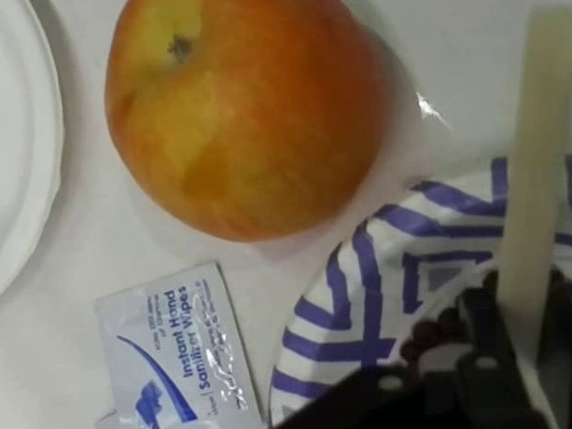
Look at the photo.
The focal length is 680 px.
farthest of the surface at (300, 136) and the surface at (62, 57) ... The surface at (62, 57)
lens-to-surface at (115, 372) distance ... 0.248 m
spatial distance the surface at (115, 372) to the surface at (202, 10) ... 0.135 m
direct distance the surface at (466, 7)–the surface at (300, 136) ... 0.076 m
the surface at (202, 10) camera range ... 0.172 m
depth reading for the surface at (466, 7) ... 0.203 m
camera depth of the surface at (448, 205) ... 0.175 m
